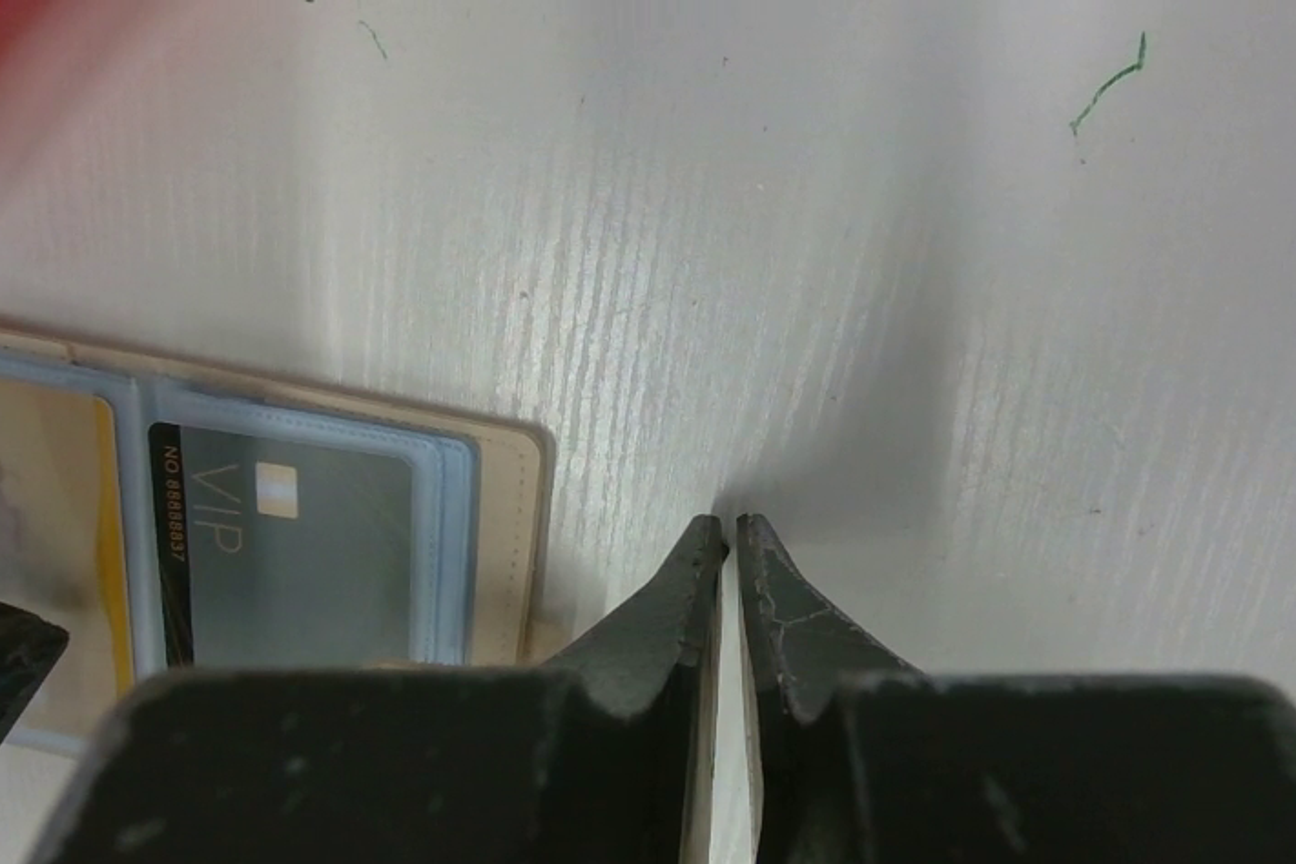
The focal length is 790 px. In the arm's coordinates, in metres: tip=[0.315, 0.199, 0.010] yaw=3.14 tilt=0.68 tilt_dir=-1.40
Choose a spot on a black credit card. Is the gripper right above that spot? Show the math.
Black credit card: at (279, 511)
Going straight down, the gripper lands at: (728, 523)
Error right in the image ≈ -0.095 m
Error up in the image ≈ -0.001 m
Image right, in the arm's axes = (cos(yaw), sin(yaw)) = (cos(3.14), sin(3.14)) = (-1.000, 0.002)
Image up, in the arm's axes = (-sin(yaw), cos(yaw)) = (-0.002, -1.000)
Move = error right · image right + error up · image up = -0.095 · (-1.000, 0.002) + (-0.001) · (-0.002, -1.000) = (0.095, 0.001) m
Target = tip + move = (0.315, 0.199) + (0.095, 0.001) = (0.410, 0.200) m
Length of the move = √(0.095² + 0.001²) = 0.095 m
Lined up (within 0.02 m)? 0.095 ≥ 0.02, so no
